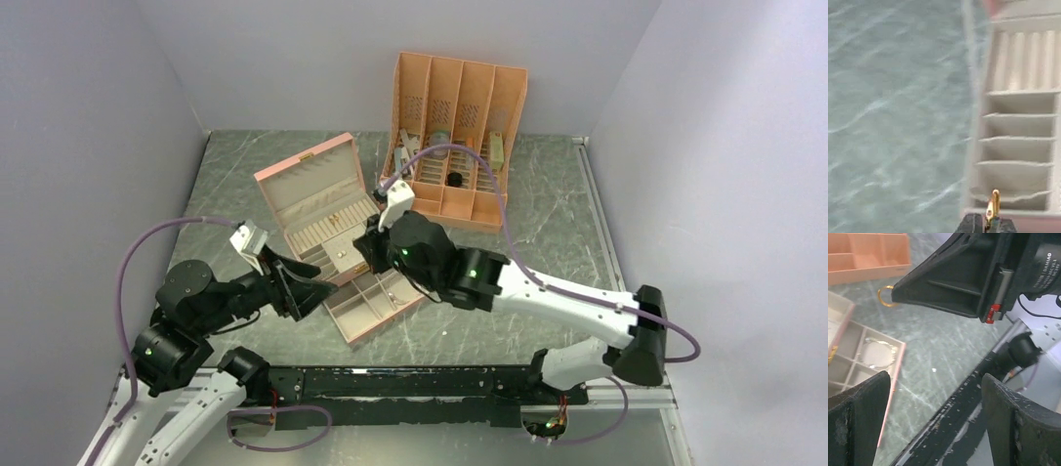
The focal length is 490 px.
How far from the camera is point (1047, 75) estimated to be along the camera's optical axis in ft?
1.298

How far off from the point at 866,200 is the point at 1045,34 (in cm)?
23.8

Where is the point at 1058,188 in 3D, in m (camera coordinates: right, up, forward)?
(0.081, -0.051, 0.343)

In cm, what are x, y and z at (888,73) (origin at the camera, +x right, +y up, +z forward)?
(-5.8, 4.6, 55.7)

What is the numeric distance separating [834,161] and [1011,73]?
8.97 inches

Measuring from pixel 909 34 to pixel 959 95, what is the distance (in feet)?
0.349

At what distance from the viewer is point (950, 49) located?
53.7 cm

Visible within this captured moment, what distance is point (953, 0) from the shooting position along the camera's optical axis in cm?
56.4

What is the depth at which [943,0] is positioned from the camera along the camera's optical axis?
0.570m

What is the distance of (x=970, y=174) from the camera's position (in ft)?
1.220

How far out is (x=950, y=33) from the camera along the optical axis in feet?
1.791

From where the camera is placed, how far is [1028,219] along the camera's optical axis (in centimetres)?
34.5

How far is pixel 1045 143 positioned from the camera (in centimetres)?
36.3

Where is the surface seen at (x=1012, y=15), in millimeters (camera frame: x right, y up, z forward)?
(58, 84, 420)

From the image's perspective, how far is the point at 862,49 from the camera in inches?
23.14
